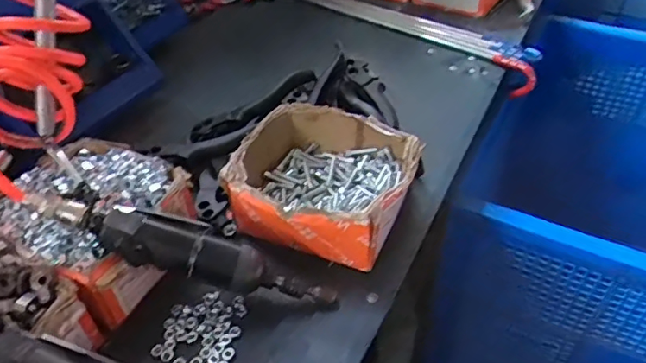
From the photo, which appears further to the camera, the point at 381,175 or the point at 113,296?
the point at 381,175

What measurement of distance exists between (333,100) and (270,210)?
230mm

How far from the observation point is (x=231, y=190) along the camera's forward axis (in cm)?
50.9

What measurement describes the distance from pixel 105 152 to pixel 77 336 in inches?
7.52

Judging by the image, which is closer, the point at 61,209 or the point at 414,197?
the point at 61,209

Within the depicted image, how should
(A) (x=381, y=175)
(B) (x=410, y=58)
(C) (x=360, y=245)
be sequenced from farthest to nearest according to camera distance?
(B) (x=410, y=58) → (A) (x=381, y=175) → (C) (x=360, y=245)

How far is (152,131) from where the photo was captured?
28.11 inches

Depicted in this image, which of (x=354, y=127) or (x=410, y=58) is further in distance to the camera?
(x=410, y=58)

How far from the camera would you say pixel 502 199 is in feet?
4.57

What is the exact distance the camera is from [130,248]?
43.6cm

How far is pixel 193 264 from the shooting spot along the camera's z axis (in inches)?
17.85

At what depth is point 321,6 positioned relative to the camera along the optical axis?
939mm

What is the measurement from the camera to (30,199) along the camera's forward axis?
43.6cm

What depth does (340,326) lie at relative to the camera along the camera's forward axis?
1.564 feet

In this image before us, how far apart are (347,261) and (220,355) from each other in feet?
0.47

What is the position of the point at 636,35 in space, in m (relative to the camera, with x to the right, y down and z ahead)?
(0.611, -0.286, 1.055)

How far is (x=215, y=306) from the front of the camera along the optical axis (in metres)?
0.49

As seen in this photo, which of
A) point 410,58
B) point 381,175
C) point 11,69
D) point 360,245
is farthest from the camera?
point 410,58

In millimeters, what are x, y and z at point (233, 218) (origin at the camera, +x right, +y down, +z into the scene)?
(-91, 37, 549)

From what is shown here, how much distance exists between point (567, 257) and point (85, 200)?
0.55 metres

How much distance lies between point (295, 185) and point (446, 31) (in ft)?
1.39

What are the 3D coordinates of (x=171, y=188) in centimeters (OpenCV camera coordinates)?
(-14.1, 0.7, 50.4)

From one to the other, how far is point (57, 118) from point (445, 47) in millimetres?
580
